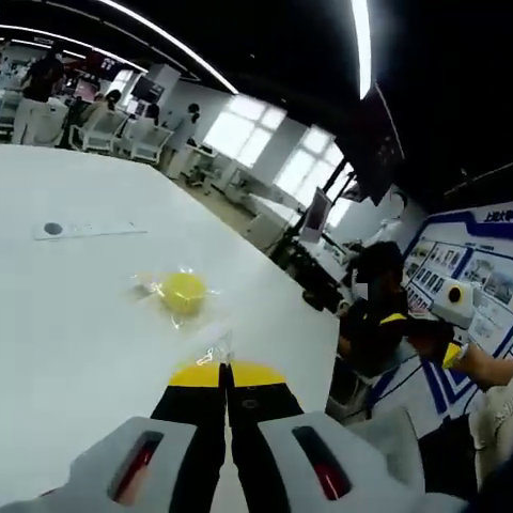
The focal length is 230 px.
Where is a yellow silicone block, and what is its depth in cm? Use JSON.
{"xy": [183, 289], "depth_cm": 38.3}
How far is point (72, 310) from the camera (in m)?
0.26
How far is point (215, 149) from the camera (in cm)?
521.5
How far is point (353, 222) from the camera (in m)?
4.05
